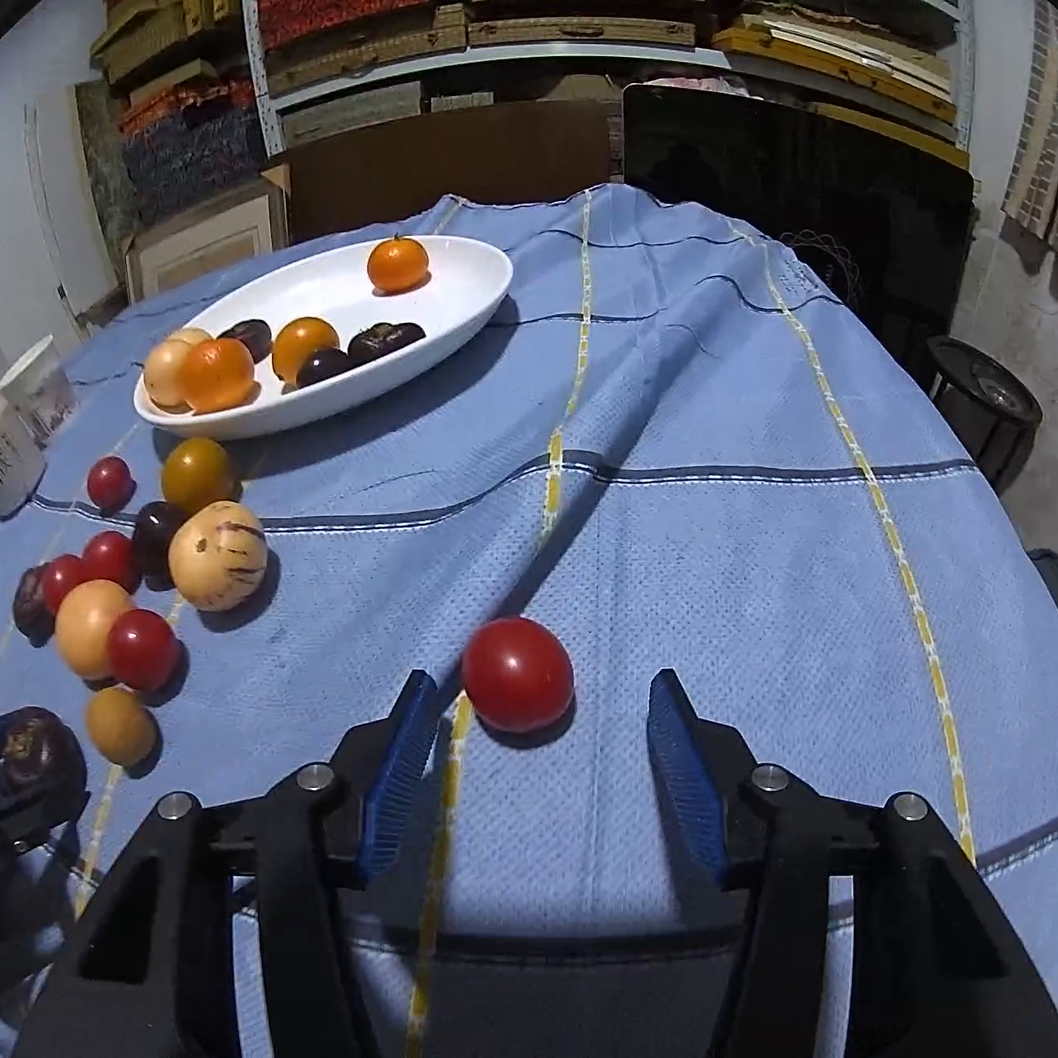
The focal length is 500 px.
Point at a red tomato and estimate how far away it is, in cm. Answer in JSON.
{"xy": [517, 670], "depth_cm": 12.0}
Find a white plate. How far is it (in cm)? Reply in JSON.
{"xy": [471, 273], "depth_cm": 30.4}
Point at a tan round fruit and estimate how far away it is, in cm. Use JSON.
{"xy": [218, 548], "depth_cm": 14.6}
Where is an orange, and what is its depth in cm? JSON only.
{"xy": [214, 376], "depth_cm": 21.2}
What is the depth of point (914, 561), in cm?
15.5
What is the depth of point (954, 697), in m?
0.12
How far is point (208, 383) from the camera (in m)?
0.21
